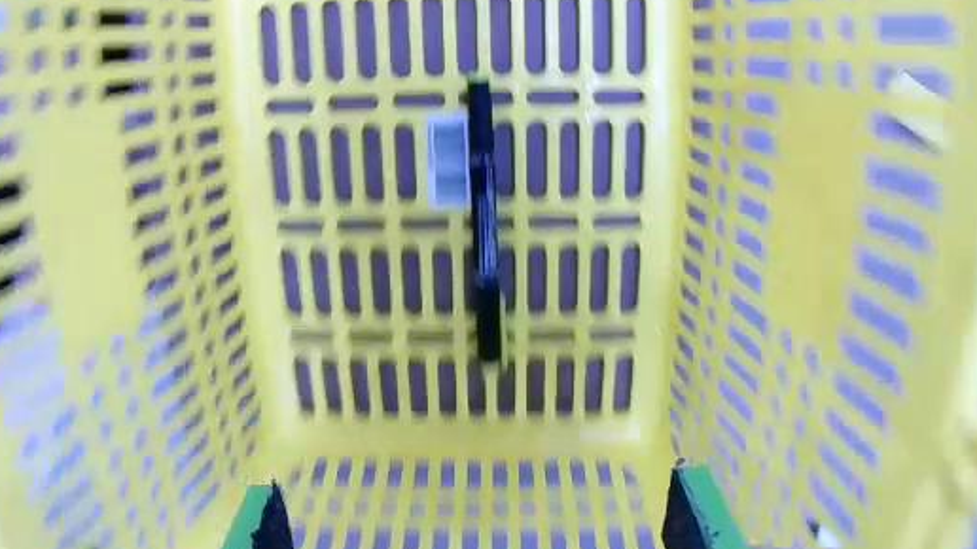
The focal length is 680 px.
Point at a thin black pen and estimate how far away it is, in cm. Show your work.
Location: (481, 228)
Edge pixels: (478, 80), (491, 361)
Apparent size = √((491 − 478)² + (361 − 80)²) = 281 px
True size ≈ 12.2 cm
Depth = focal length × true size / apparent size = 680 × 12.2 / 281 = 29.5 cm
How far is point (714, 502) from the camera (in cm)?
12.5
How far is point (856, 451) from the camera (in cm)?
15.6
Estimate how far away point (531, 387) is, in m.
0.316
